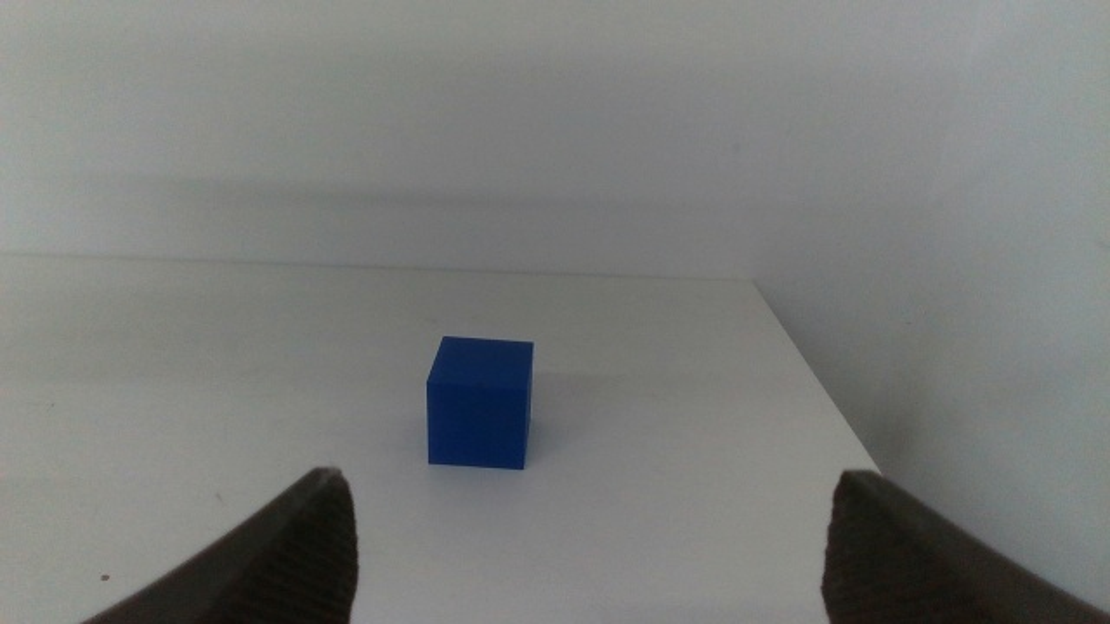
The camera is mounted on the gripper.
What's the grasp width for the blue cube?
5.2cm
